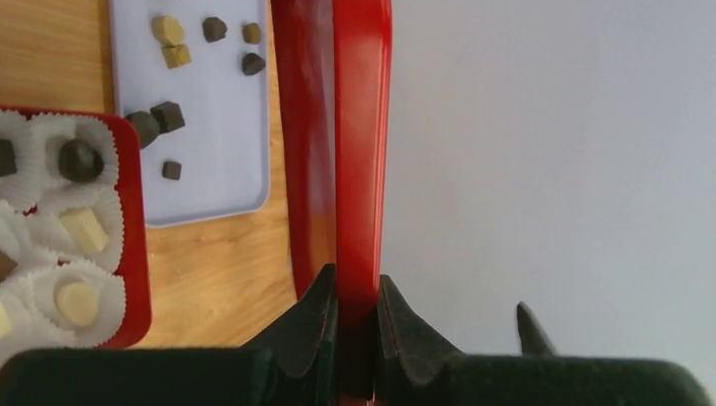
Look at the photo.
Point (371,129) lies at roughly 9 cm from the camera.
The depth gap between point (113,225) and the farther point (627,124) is 36 cm.
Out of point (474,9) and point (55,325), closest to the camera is point (55,325).
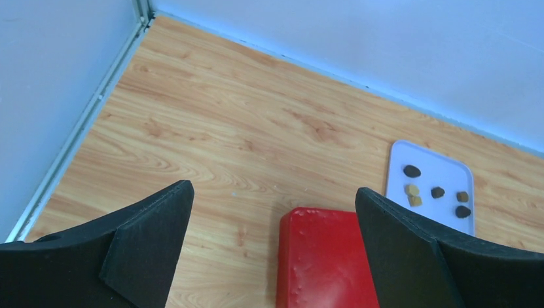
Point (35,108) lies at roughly 43 cm from the camera.
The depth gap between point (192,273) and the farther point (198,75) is 14 cm.
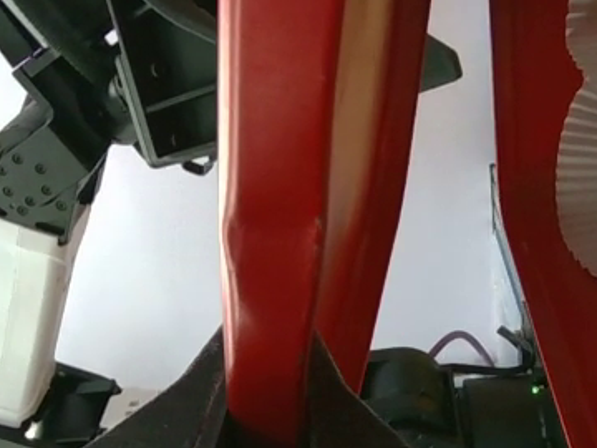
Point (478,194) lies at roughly 78 cm from the camera.
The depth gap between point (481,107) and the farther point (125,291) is 15 cm.
